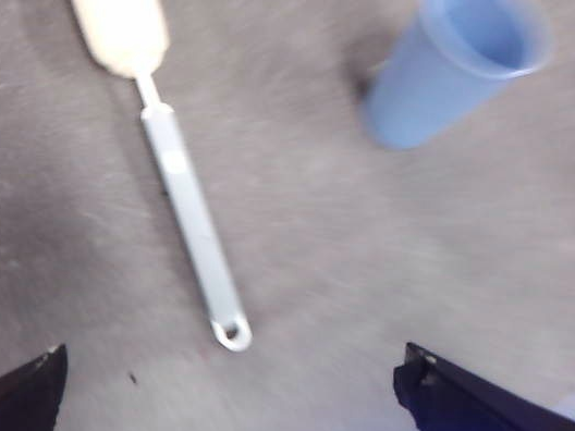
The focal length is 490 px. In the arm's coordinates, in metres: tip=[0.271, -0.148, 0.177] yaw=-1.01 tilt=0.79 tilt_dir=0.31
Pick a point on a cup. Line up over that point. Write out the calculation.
Cup: at (445, 66)
Spot straight below the gripper: (169, 420)
Gap right in the image ~ 0.146 m
Gap up in the image ~ 0.195 m
Image right, in the arm's axes = (cos(yaw), sin(yaw)) = (cos(-1.01), sin(-1.01)) = (0.532, -0.847)
Image up, in the arm's axes = (-sin(yaw), cos(yaw)) = (0.847, 0.532)
Move = gap right * image right + gap up * image up = 0.146 * (0.532, -0.847) + 0.195 * (0.847, 0.532) = (0.243, -0.020) m
Goal = tip + move = (0.271, -0.148) + (0.243, -0.020) = (0.514, -0.168) m
Distance to move = sqrt(0.243**2 + (-0.020)**2) = 0.244 m
Lined up before moving (within 0.02 m)? 0.244 >= 0.02, so no
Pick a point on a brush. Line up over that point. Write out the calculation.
Brush: at (188, 217)
Spot straight below the gripper: (169, 420)
Gap right in the image ~ 0.006 m
Gap up in the image ~ 0.122 m
Image right, in the arm's axes = (cos(yaw), sin(yaw)) = (cos(-1.01), sin(-1.01)) = (0.532, -0.847)
Image up, in the arm's axes = (-sin(yaw), cos(yaw)) = (0.847, 0.532)
Move = gap right * image right + gap up * image up = 0.006 * (0.532, -0.847) + 0.122 * (0.847, 0.532) = (0.107, 0.060) m
Goal = tip + move = (0.271, -0.148) + (0.107, 0.060) = (0.378, -0.088) m
Distance to move = sqrt(0.107**2 + 0.060**2) = 0.123 m
Lined up before moving (within 0.02 m)? 0.123 >= 0.02, so no
